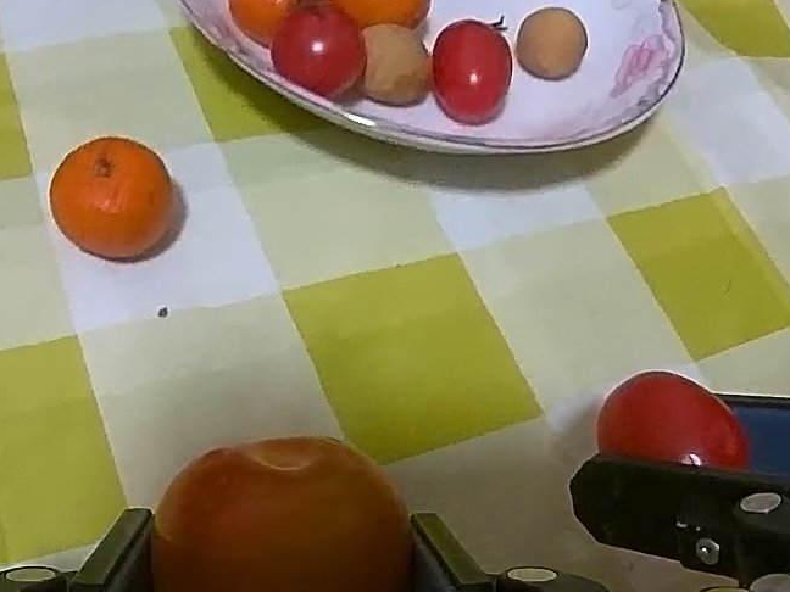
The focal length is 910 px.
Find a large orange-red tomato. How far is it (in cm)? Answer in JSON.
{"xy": [279, 542], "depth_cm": 12.3}
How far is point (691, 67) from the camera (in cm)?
32.7
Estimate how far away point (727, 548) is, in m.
0.142
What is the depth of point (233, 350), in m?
0.234
